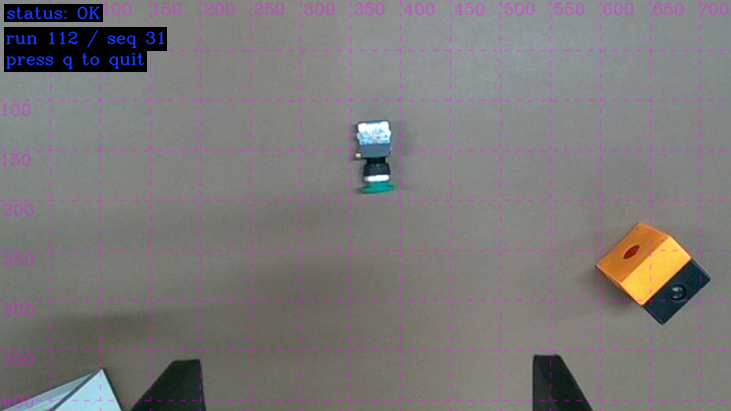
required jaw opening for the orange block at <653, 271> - 9.5 centimeters
